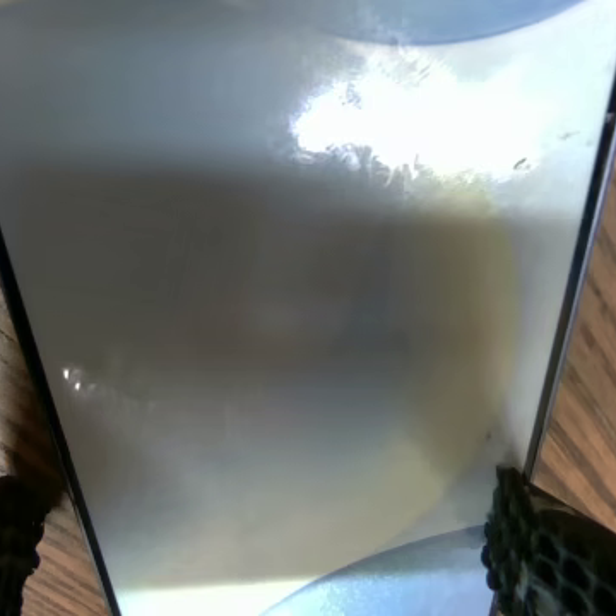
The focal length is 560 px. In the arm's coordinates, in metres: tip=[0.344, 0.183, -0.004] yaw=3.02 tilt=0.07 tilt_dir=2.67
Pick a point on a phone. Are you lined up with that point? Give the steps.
Phone: at (290, 180)
Where the gripper would land: (259, 483)
Error right in the image ≈ 0.003 m
Error up in the image ≈ 0.055 m
Image right, in the arm's axes = (cos(yaw), sin(yaw)) = (cos(3.02), sin(3.02)) = (-0.993, 0.121)
Image up, in the arm's axes = (-sin(yaw), cos(yaw)) = (-0.121, -0.993)
Move = error right * image right + error up * image up = 0.003 * (-0.993, 0.121) + 0.055 * (-0.121, -0.993) = (-0.010, -0.054) m
New position = tip + move = (0.344, 0.183) + (-0.010, -0.054) = (0.334, 0.129) m
Length of the move = sqrt((-0.010)^2 + (-0.054)^2) = 0.055 m
Lined up (within 0.02 m)? 0.055 >= 0.02, so no
